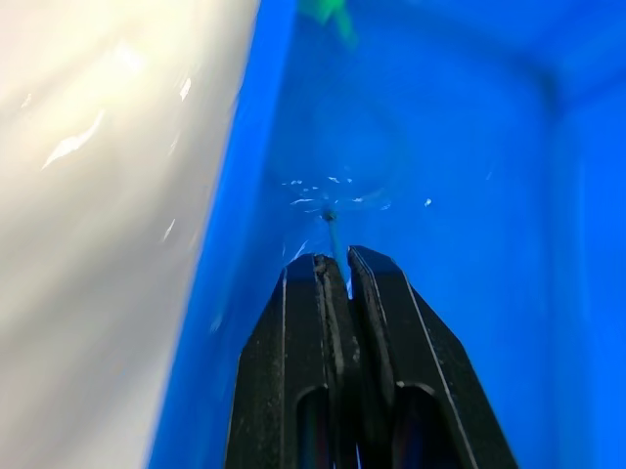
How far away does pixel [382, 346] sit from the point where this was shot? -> 2.4 in, roughly.
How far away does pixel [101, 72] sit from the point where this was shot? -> 6.3 in, roughly.
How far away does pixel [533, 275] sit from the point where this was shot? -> 6.7 in, roughly.
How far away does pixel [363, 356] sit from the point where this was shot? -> 2.5 in, roughly.
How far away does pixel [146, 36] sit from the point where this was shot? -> 6.7 in, roughly.
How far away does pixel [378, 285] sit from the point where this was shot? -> 2.7 in, roughly.
